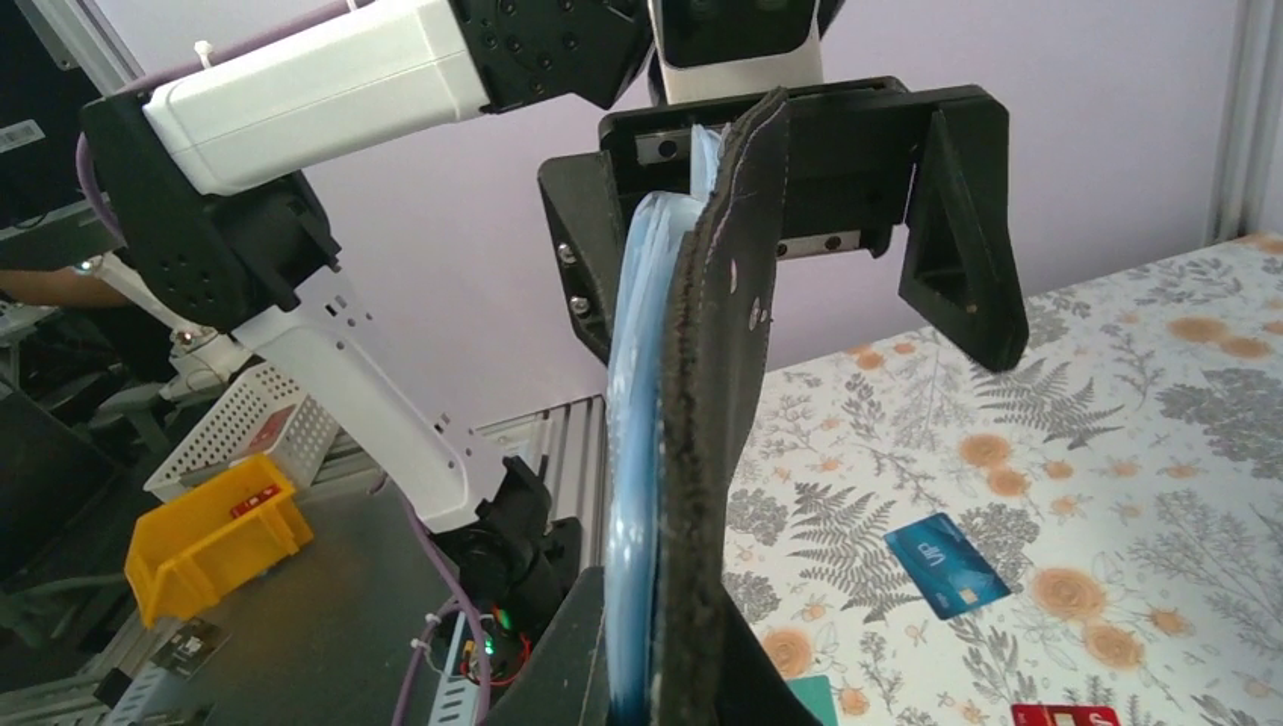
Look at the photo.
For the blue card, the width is five centimetres.
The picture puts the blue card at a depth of forty-eight centimetres.
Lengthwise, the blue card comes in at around eight centimetres.
